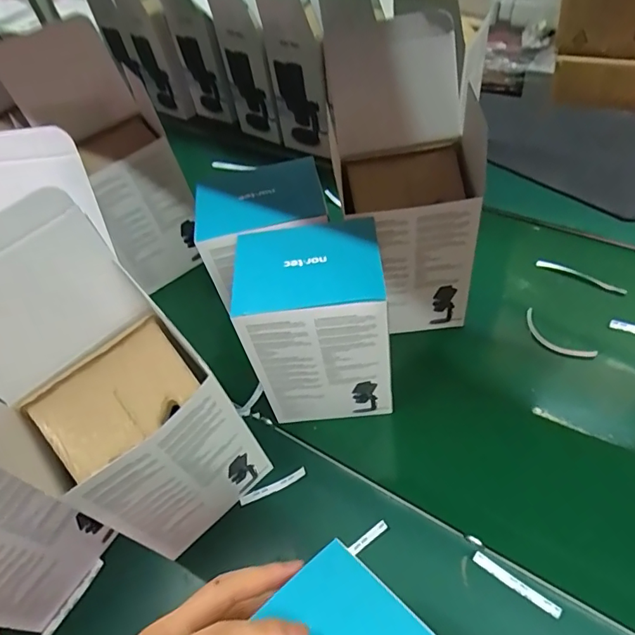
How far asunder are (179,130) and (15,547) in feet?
3.368

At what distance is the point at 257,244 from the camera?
1.697 feet

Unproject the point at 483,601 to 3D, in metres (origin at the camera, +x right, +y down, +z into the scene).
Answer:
(0.163, 0.280, 0.478)

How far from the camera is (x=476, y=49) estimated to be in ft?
2.421

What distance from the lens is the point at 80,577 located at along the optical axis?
1.774ft

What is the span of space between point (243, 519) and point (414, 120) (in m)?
0.530

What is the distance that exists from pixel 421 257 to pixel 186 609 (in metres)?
0.434

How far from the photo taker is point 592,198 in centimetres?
88.9

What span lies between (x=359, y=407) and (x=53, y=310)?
14.01 inches

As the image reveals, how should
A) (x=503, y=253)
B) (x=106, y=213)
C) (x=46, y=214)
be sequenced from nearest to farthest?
1. (x=46, y=214)
2. (x=106, y=213)
3. (x=503, y=253)

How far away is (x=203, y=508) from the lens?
0.514 m

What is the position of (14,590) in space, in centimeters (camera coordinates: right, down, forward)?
(-28.8, 26.0, 46.3)

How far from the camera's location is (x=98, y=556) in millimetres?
551

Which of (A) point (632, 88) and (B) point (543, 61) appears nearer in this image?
(A) point (632, 88)

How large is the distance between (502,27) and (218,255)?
4.163 ft

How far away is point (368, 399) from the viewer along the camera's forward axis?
594mm

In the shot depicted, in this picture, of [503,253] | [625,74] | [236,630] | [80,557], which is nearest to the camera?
[236,630]

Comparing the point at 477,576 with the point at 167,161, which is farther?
the point at 167,161

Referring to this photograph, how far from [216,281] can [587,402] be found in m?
1.415

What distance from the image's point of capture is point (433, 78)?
57.4 centimetres

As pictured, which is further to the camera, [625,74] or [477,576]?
[625,74]

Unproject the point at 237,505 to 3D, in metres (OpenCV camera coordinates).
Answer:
(-0.094, 0.223, 0.575)

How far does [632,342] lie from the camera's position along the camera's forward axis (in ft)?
4.637
